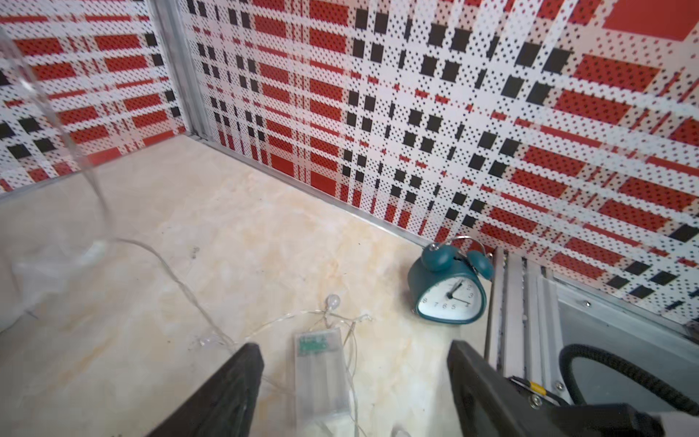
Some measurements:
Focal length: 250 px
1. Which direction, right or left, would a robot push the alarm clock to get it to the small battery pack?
Left.
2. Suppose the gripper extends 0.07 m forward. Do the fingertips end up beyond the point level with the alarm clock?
No.
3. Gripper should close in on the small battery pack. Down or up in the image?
Down.
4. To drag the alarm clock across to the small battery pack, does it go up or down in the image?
Down.
